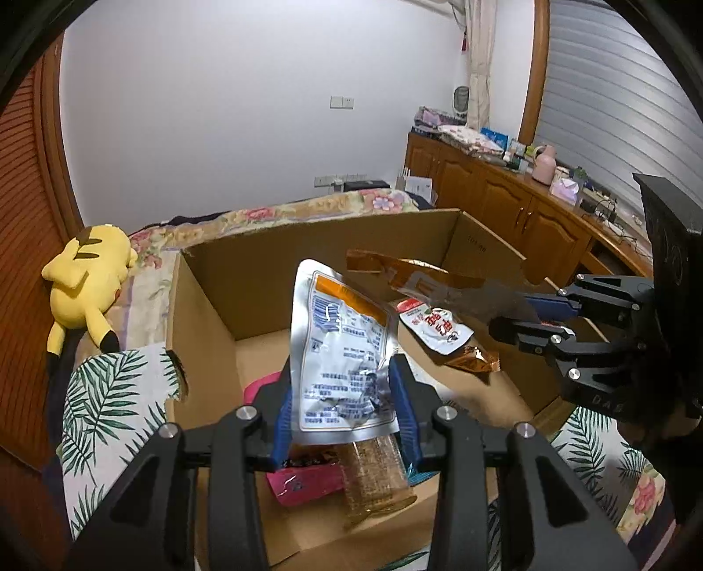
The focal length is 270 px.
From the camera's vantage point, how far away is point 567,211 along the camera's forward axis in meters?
0.94

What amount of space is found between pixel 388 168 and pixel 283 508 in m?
2.28

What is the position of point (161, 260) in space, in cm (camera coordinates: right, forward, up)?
(-66.4, 78.1, 11.0)

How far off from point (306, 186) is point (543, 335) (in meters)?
1.99

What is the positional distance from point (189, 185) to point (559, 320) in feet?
6.41

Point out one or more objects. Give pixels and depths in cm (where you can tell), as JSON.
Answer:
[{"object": "leaf-print cover", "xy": [110, 395]}, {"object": "floral cover", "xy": [272, 215], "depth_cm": 105.5}, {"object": "orange band", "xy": [351, 299]}, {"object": "pink packet", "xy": [308, 482], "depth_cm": 16.1}, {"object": "open cardboard box", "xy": [308, 246], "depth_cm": 24.5}, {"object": "yellow plush toy", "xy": [87, 280]}]

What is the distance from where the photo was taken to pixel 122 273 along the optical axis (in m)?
0.64

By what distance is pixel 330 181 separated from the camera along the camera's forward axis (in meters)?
1.95

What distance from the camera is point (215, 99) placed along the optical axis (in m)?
1.19

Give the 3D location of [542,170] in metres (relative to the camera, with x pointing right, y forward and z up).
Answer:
(1.129, 1.156, 0.707)

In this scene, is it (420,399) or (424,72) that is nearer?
(420,399)

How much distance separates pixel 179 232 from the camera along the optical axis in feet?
2.96

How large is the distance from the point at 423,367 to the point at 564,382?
0.18m

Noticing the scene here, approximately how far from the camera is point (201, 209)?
163.8cm

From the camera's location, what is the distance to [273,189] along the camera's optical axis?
1800 millimetres

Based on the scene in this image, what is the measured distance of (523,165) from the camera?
1326 millimetres

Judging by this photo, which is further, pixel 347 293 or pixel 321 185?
pixel 321 185

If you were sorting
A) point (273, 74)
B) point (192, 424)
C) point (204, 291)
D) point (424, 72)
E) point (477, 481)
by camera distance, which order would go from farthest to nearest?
point (424, 72) > point (273, 74) > point (204, 291) > point (192, 424) > point (477, 481)
